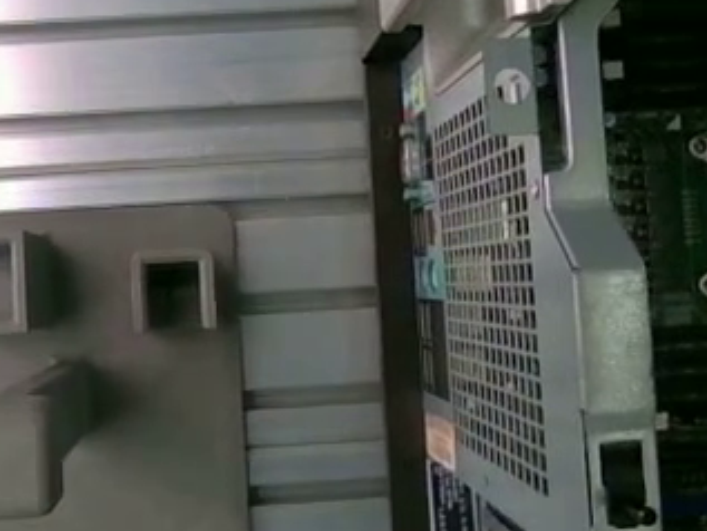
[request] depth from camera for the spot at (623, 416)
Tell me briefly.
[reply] Roughly 8.4 inches from the viewpoint.
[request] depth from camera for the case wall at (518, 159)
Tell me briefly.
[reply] Roughly 9.6 inches from the viewpoint.
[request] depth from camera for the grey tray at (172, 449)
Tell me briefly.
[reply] Roughly 14.0 inches from the viewpoint.
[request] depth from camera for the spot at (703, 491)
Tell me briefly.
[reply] Roughly 14.8 inches from the viewpoint.
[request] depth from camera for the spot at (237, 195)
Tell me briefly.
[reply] Roughly 14.5 inches from the viewpoint.
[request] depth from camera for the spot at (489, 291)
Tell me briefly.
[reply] Roughly 10.9 inches from the viewpoint.
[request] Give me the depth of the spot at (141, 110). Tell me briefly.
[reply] Close to 14.3 inches.
